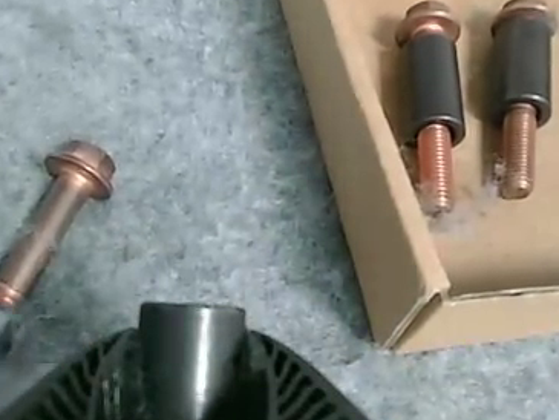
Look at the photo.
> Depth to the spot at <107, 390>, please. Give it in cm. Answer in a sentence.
The spot at <107, 390> appears at a camera distance of 10.6 centimetres.
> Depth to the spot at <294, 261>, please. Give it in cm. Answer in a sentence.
The spot at <294, 261> appears at a camera distance of 19.3 centimetres.
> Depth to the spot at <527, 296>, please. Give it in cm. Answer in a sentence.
The spot at <527, 296> appears at a camera distance of 15.8 centimetres.
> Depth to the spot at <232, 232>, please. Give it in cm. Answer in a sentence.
The spot at <232, 232> appears at a camera distance of 19.4 centimetres.
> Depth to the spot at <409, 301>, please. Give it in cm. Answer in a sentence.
The spot at <409, 301> appears at a camera distance of 15.8 centimetres.
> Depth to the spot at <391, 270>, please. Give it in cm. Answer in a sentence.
The spot at <391, 270> appears at a camera distance of 16.7 centimetres.
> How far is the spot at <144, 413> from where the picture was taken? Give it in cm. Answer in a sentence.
The estimated depth of the spot at <144, 413> from the camera is 11.0 centimetres.
